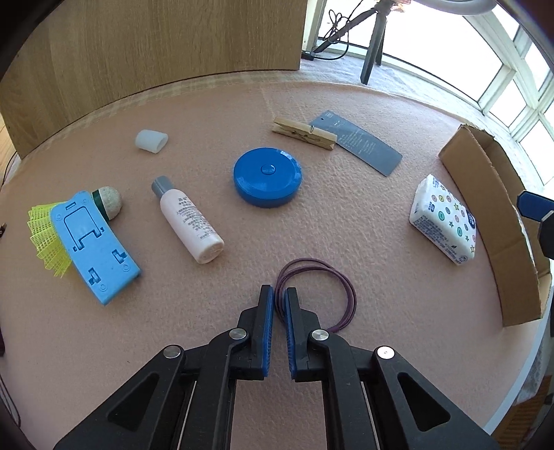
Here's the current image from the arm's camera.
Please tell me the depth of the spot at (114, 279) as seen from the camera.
It's roughly 4.0 in from the lens.
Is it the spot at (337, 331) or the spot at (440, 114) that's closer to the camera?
The spot at (337, 331), I think.
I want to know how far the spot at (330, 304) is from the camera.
I'd say 5.1 in.
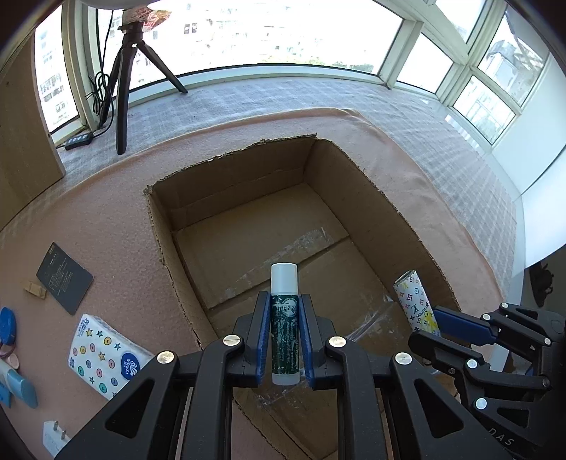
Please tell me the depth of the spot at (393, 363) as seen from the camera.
It's roughly 2.5 in from the lens.
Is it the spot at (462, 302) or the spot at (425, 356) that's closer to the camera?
The spot at (425, 356), I think.
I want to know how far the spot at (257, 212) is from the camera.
I'd say 8.2 in.
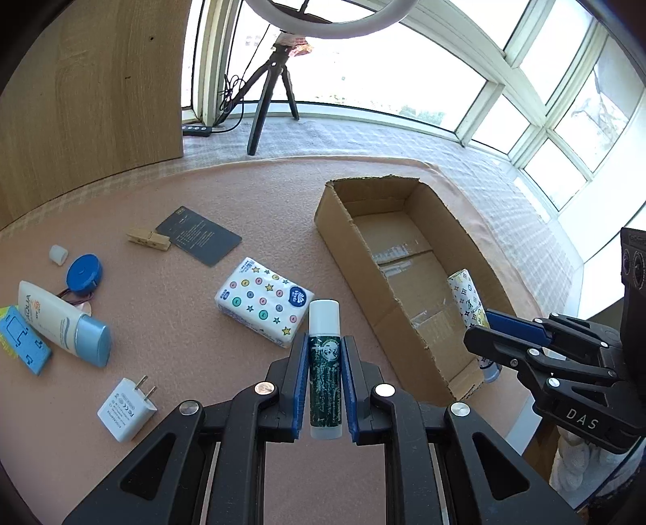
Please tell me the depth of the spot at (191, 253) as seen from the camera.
It's roughly 9.4 in from the lens.
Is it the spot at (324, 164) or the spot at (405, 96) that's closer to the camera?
The spot at (324, 164), I think.
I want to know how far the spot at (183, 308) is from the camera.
I'd say 8.2 in.
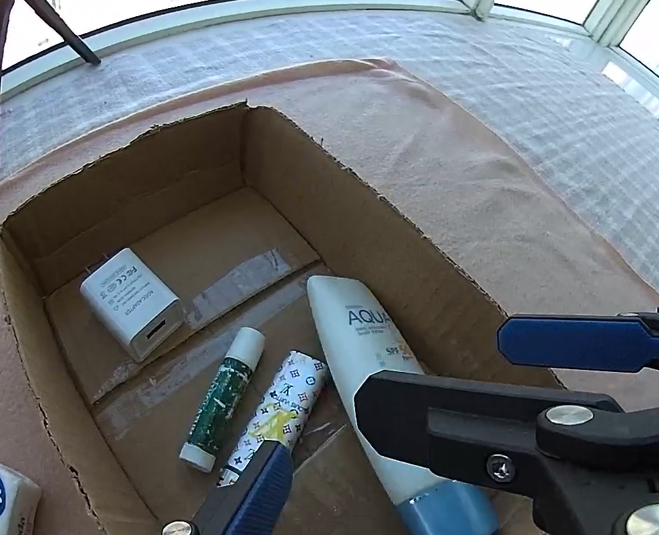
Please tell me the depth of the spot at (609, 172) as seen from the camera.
It's roughly 16.5 in from the lens.
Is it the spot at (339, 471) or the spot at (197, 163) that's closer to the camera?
The spot at (339, 471), I think.
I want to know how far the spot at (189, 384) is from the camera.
I'd say 7.5 in.
